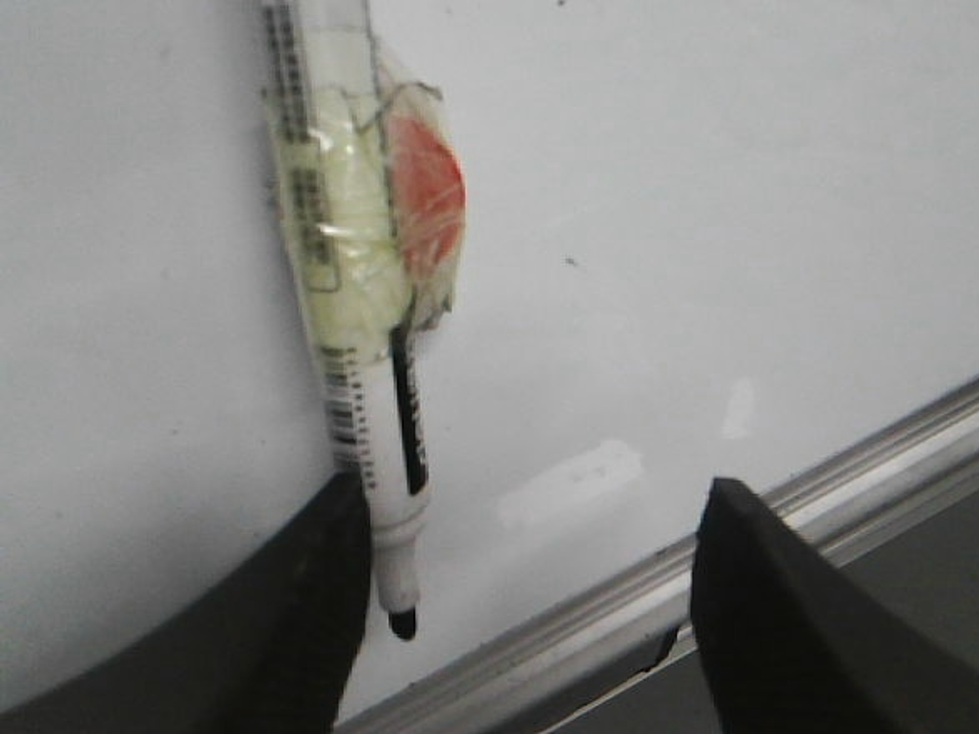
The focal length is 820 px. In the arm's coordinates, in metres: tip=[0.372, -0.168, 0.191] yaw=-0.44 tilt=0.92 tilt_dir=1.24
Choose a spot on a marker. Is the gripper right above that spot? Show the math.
Marker: pixel (342, 267)
Going straight down, the gripper lands at: (567, 634)
Error right in the picture ≈ -0.023 m
Error up in the picture ≈ 0.029 m
Picture right, in the arm's axes = (cos(yaw), sin(yaw)) = (cos(-0.44), sin(-0.44)) = (0.905, -0.426)
Picture up, in the arm's axes = (-sin(yaw), cos(yaw)) = (0.426, 0.905)
Move = error right · picture right + error up · picture up = -0.023 · (0.905, -0.426) + 0.029 · (0.426, 0.905) = (-0.008, 0.036) m
New position = tip + move = (0.372, -0.168) + (-0.008, 0.036) = (0.364, -0.132) m
Length of the move = √((-0.008)² + 0.036²) = 0.037 m
Lined up (within 0.02 m)? 0.037 ≥ 0.02, so no
